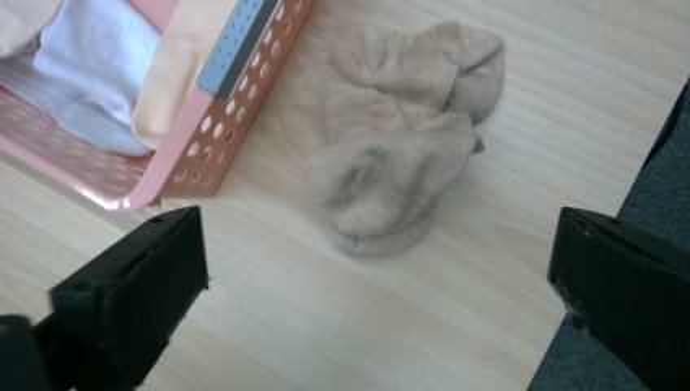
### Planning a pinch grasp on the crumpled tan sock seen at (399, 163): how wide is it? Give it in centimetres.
10 cm

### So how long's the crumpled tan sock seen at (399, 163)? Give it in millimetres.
140 mm

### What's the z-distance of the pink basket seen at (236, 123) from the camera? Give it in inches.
8 in

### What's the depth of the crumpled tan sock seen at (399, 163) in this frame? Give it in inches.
8 in

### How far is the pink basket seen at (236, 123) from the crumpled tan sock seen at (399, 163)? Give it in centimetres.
10 cm

